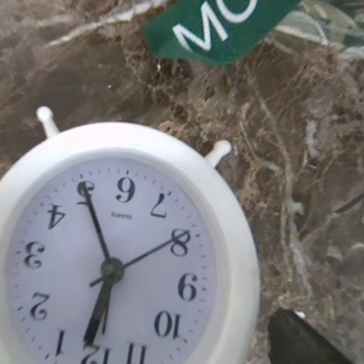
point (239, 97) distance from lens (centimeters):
15.1
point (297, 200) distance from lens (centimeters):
15.3
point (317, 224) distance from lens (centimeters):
15.4
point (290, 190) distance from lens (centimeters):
15.3
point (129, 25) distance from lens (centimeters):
14.1
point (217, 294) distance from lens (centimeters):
10.7
